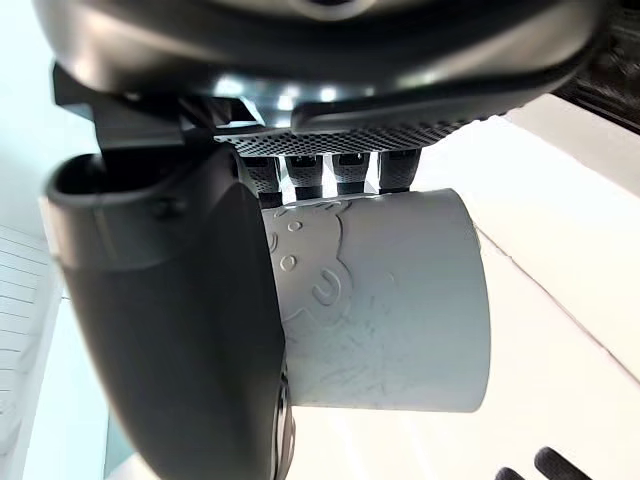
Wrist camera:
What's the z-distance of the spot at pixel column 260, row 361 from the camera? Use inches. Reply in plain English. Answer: The camera sees the spot at pixel column 260, row 361 at a depth of 2.6 inches.
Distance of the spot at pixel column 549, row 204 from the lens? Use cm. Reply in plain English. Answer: The distance between the lens and the spot at pixel column 549, row 204 is 38.2 centimeters.
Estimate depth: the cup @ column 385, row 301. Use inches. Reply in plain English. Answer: The cup @ column 385, row 301 has a depth from the camera of 3.4 inches.
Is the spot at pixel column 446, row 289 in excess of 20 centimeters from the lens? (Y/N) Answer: N
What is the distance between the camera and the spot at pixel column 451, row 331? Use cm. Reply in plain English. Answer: The z-distance from the camera to the spot at pixel column 451, row 331 is 8.6 centimeters.
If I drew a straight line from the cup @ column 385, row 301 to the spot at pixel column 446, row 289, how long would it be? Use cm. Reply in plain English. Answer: Taking depth into account, the cup @ column 385, row 301 and the spot at pixel column 446, row 289 are 1.8 centimeters apart.
